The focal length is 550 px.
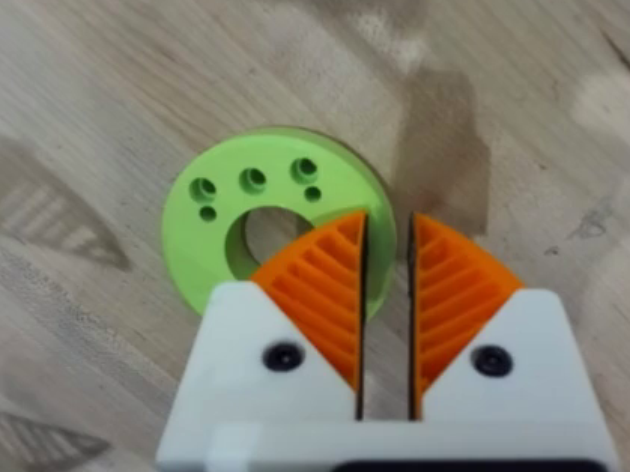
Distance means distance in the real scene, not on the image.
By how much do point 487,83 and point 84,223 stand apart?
0.561 feet

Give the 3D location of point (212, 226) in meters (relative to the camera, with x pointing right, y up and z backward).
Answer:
(-0.039, 0.004, -0.218)

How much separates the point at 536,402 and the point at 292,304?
7.2cm

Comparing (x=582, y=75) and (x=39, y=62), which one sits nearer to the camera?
(x=582, y=75)

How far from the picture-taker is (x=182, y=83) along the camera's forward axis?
20.9cm

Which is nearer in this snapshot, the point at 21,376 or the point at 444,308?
the point at 444,308

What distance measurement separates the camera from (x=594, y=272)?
0.21m

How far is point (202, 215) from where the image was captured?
0.704ft

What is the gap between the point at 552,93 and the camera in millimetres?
187

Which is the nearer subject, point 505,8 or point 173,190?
point 505,8

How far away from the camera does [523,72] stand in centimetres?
18.6

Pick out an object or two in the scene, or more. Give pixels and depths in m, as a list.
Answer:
- bright green disc (259, 212): 0.226 m

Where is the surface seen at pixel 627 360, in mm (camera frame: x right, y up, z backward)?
(132, -53, -221)

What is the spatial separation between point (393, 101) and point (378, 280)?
0.215 ft

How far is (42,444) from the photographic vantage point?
0.29 m

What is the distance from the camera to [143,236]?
23.7cm

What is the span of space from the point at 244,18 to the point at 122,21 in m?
0.04

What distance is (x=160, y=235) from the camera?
0.773ft
